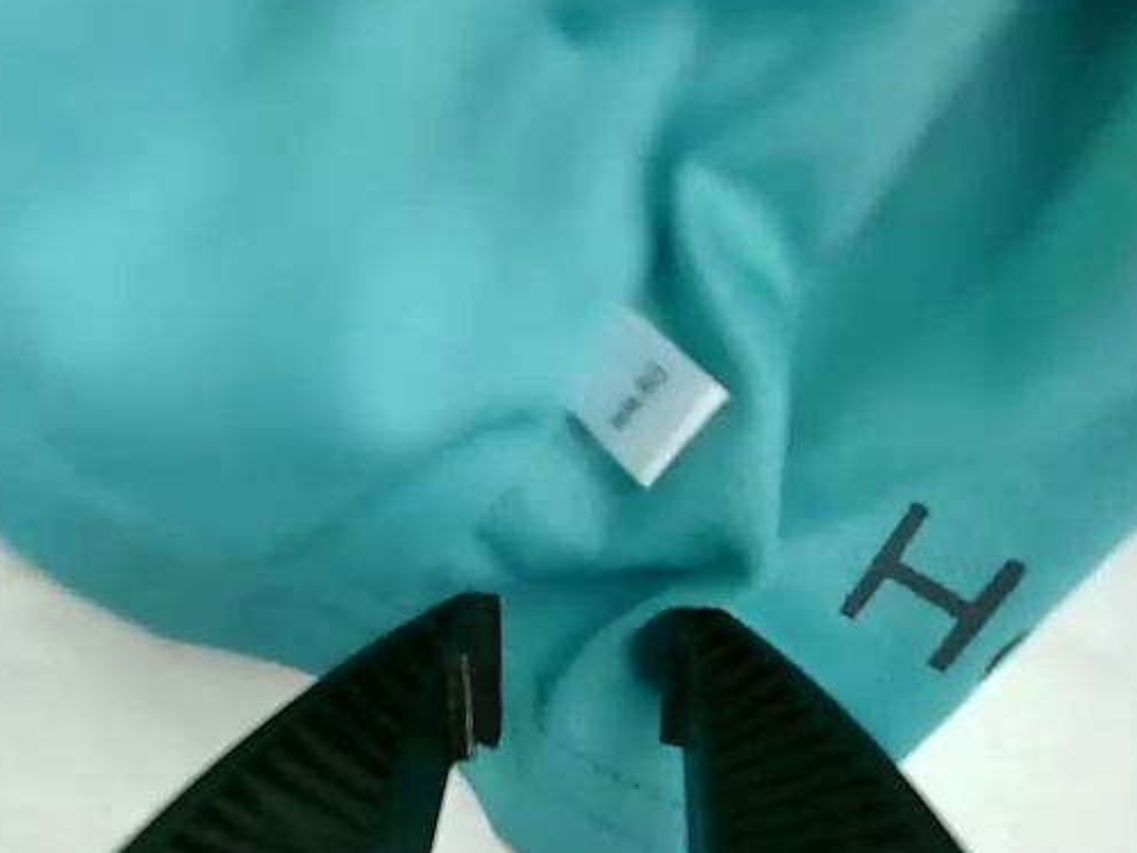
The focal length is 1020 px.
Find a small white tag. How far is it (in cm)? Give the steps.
Pixel: (646, 403)
Endpoints: (601, 440), (680, 351)
Apparent span = √((680 − 601)² + (440 − 351)²) = 119 px
Real span ≈ 1.5 cm
Depth = focal length × real span / apparent span = 1020 × 1.5 / 119 = 12.9 cm
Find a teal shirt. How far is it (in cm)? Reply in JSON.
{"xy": [742, 151], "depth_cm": 11.9}
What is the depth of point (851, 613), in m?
0.135
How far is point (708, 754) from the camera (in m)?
0.101
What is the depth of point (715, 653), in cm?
11.8
